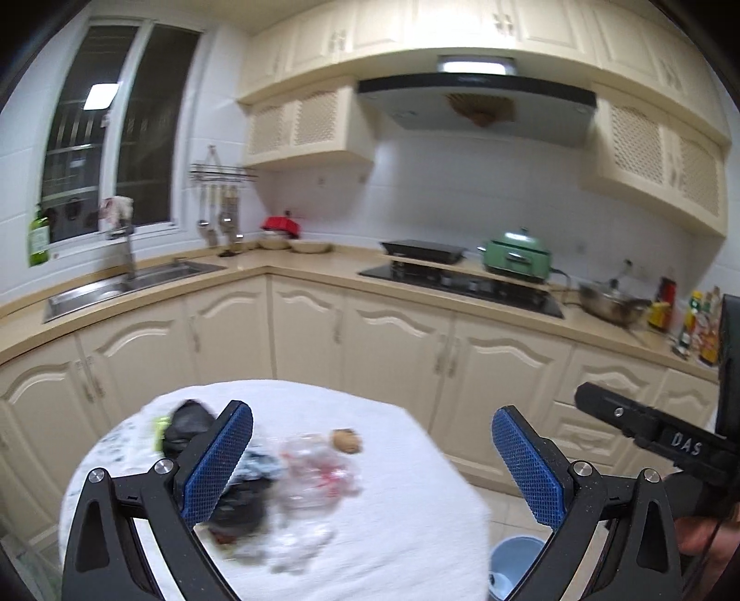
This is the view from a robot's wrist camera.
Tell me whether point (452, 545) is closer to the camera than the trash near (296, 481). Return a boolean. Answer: true
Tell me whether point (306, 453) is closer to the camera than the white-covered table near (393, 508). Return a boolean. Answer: false
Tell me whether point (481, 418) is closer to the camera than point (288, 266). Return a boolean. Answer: true
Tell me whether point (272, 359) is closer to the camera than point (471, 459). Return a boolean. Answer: false
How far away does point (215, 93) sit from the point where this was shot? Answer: Estimated at 1.137 meters.
